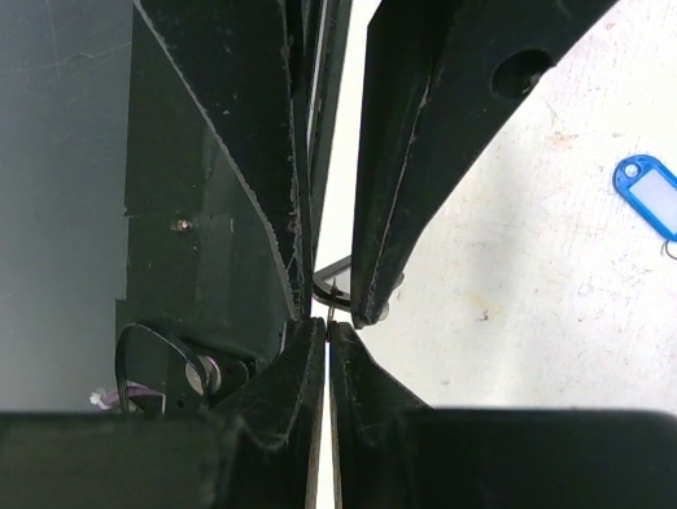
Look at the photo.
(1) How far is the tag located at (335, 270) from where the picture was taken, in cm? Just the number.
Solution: 16.2
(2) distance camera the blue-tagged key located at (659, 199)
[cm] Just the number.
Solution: 24.1
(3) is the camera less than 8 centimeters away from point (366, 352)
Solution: No
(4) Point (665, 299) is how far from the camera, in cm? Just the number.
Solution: 24.7
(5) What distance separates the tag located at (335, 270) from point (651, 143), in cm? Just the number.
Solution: 17.8
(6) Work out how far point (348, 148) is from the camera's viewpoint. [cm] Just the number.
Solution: 30.2
